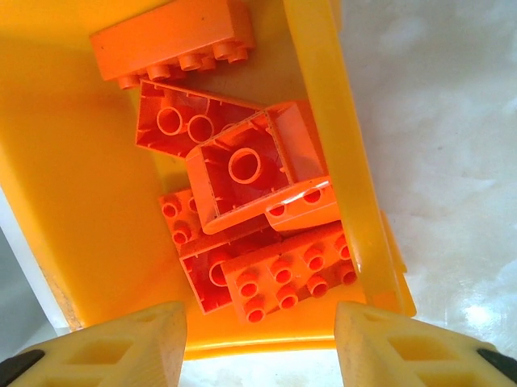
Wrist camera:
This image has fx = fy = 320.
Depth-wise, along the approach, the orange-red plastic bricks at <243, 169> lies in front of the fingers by 46 mm.
